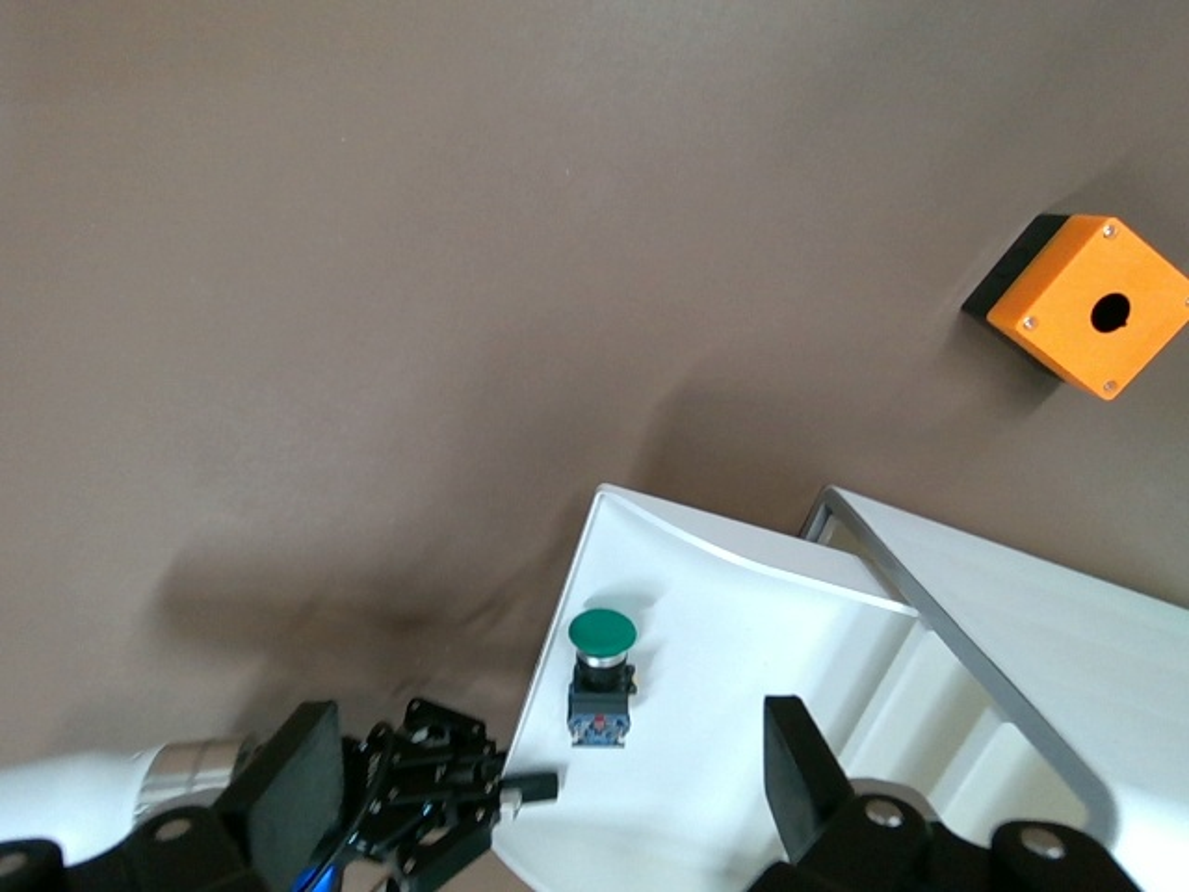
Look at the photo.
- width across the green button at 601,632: 37 millimetres.
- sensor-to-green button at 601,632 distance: 401 millimetres.
